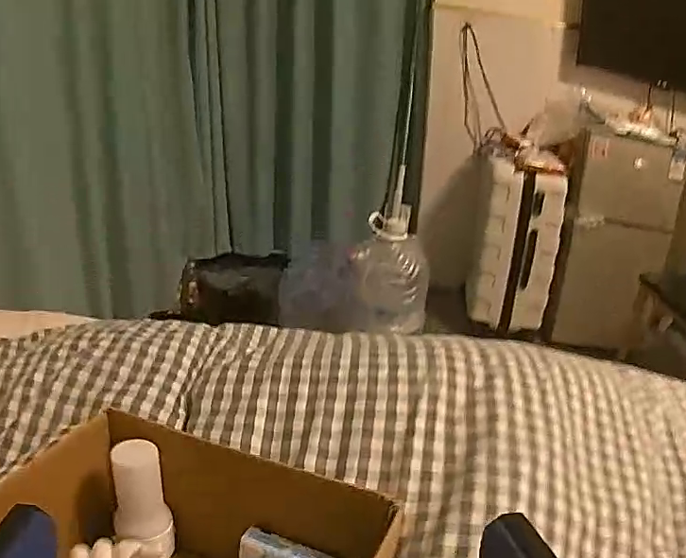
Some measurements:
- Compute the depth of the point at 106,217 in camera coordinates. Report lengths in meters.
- 1.67 metres
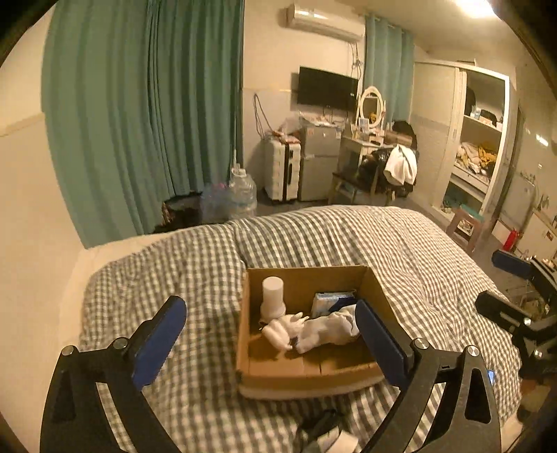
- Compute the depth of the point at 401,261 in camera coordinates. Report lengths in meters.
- 0.52 metres
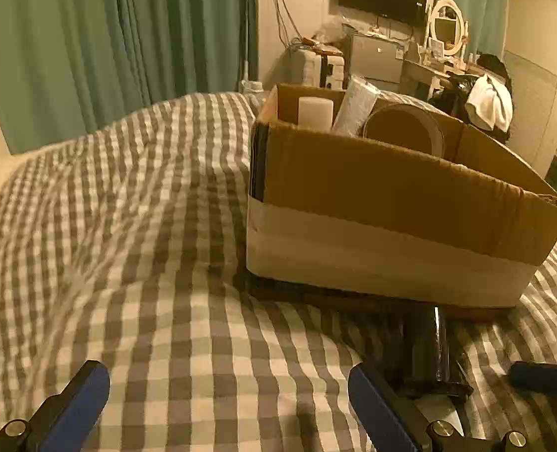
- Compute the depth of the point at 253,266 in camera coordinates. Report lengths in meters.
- 0.18 metres
